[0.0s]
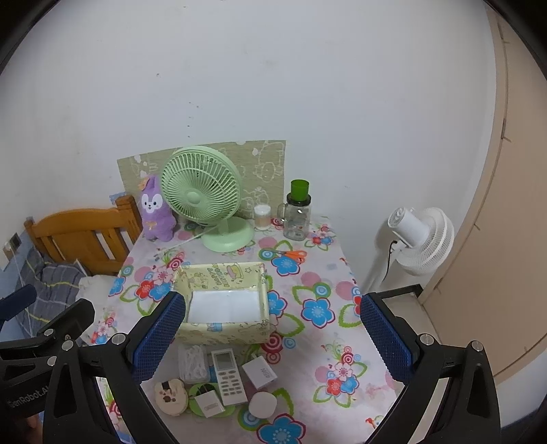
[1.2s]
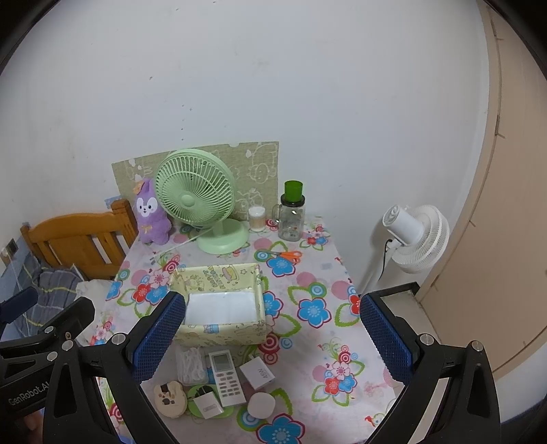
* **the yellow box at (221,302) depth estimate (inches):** 18.9
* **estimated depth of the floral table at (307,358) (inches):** 14.7
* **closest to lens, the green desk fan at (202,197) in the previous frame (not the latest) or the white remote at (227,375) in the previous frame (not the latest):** white remote
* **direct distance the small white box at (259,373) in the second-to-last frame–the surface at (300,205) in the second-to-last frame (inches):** 17.3
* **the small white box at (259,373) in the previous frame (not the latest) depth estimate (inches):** 12.9
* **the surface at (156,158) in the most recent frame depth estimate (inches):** 23.3
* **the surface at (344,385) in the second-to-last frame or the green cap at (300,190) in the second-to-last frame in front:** surface at (344,385) in the second-to-last frame
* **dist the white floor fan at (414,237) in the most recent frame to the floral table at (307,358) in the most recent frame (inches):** 23.6
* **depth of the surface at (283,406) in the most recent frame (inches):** 11.6
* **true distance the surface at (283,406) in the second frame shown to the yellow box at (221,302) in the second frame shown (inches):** 11.1
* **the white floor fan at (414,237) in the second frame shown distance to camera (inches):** 26.1
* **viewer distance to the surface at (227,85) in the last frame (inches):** 19.3
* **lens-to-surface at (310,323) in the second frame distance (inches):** 17.4
